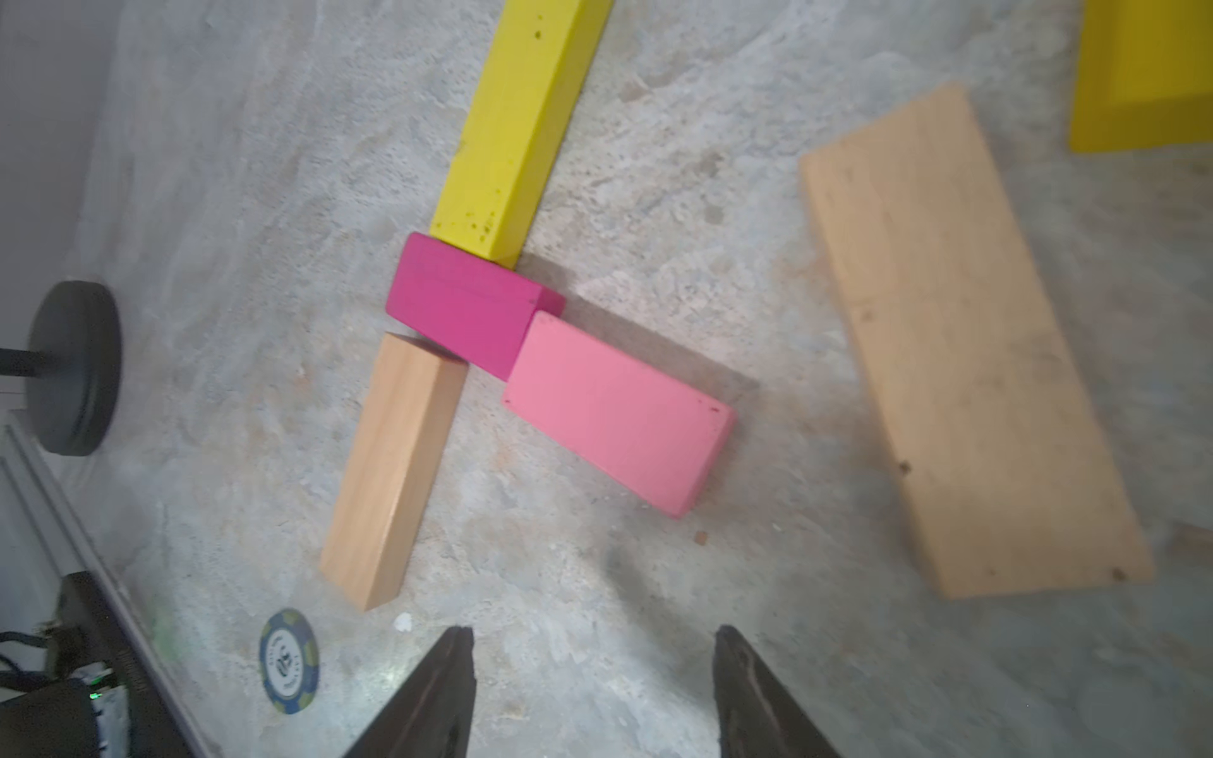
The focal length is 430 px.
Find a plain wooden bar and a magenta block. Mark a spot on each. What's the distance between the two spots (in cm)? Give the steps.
Plain wooden bar: at (393, 469), depth ≈ 14.9 cm
Magenta block: at (469, 305), depth ≈ 13.6 cm
Offset across the image ≈ 5.9 cm
Depth offset = 14.9 - 13.6 = 1.3 cm
Total distance = √(offset across the image² + depth offset²) = √(5.9² + 1.3²) = 6.0 cm
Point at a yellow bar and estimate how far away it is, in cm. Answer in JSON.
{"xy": [518, 125], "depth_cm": 13.0}
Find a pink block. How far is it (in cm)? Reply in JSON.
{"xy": [616, 414], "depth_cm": 11.1}
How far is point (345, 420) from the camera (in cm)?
18.3
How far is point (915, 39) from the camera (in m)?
0.098
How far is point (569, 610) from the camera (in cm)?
13.1
